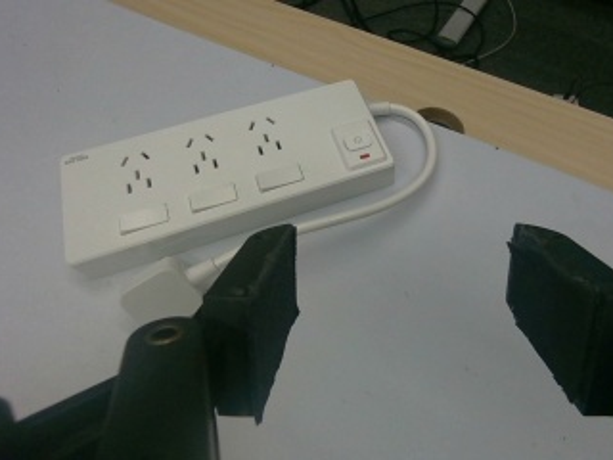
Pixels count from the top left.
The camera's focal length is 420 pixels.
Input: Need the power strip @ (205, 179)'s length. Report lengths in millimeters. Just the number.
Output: 211
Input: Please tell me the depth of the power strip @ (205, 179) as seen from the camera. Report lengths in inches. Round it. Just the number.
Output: 11
